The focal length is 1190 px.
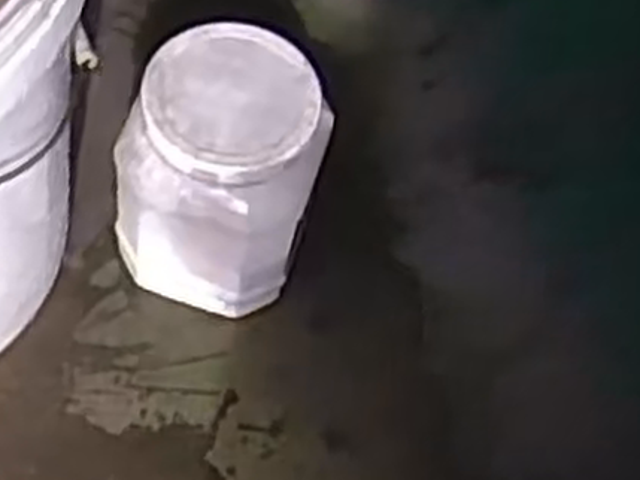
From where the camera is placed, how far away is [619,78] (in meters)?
0.903

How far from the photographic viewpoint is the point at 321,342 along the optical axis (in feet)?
2.642

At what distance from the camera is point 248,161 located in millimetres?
662

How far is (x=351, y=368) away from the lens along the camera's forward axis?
794mm

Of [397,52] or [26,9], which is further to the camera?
[397,52]

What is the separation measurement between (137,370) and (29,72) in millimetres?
319

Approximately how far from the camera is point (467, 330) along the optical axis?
0.807 metres

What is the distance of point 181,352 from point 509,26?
357mm

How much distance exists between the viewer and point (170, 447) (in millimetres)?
762

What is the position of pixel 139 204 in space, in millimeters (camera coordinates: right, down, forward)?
(-109, -21, 712)

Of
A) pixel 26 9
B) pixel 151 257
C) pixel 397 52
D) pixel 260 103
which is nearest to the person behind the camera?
pixel 26 9

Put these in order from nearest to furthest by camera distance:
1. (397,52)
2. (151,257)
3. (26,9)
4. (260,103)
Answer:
1. (26,9)
2. (260,103)
3. (151,257)
4. (397,52)

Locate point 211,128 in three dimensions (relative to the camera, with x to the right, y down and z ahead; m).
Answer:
(-0.061, -0.063, 0.667)

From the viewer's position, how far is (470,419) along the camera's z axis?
2.527 feet

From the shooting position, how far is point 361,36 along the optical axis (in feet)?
2.981

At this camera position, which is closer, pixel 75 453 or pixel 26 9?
pixel 26 9

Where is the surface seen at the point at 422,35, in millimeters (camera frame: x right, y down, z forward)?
(77, -155, 899)

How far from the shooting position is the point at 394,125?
0.878 meters

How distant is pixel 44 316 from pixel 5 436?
83 millimetres

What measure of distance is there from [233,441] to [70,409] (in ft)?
0.348

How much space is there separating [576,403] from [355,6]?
0.345 meters

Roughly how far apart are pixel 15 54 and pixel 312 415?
1.201 ft

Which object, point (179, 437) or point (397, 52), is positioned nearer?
point (179, 437)
